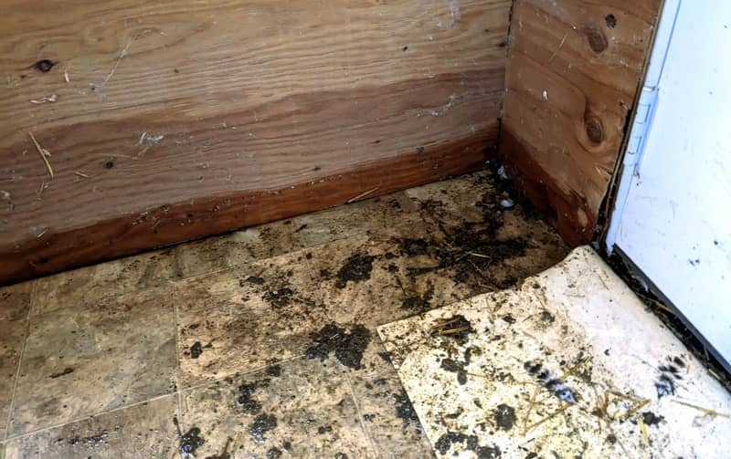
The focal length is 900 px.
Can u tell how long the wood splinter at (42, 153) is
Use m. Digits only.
0.08
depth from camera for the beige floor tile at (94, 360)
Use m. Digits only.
1.37
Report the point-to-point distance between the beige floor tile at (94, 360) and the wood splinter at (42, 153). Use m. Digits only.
0.34
